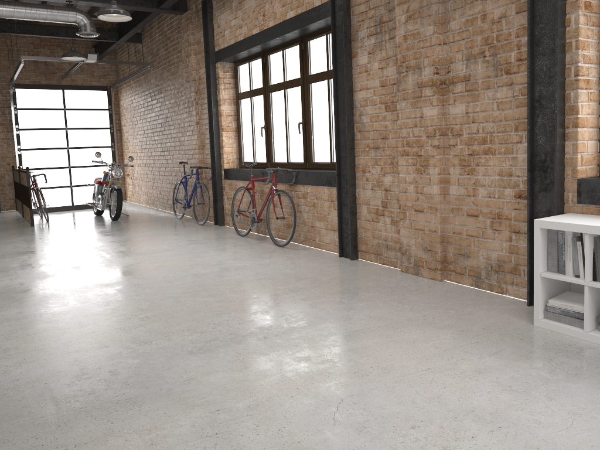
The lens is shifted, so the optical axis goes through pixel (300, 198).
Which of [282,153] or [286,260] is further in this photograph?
[282,153]

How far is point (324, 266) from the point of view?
5.21m

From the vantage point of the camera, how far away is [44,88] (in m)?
12.5

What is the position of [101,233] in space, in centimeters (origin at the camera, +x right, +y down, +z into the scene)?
(-309, 54, 806)

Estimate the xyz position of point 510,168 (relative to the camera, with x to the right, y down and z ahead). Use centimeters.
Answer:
(155, -22, 383)

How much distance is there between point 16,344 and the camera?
11.0 ft

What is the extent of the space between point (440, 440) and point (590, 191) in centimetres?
208

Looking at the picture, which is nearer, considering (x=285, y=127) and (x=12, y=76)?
(x=285, y=127)

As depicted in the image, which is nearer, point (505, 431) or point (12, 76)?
point (505, 431)

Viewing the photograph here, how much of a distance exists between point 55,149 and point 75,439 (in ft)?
38.9

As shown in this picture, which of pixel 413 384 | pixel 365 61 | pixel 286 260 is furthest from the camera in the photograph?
pixel 286 260

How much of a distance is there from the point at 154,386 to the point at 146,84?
9.59 metres

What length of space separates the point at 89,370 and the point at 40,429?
2.03ft

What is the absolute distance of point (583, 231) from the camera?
2.99 metres

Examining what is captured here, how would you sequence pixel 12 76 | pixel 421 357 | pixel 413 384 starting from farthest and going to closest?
1. pixel 12 76
2. pixel 421 357
3. pixel 413 384

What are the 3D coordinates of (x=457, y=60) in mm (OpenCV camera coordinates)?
(1263, -1113, 4165)

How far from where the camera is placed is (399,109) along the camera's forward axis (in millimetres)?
4683

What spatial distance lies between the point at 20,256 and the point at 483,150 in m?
5.56

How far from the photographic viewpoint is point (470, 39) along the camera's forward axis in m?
4.04

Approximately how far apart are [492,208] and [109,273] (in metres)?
3.72

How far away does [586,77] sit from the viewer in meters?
3.40

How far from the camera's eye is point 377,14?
4.89 metres

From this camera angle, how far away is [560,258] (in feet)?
10.5
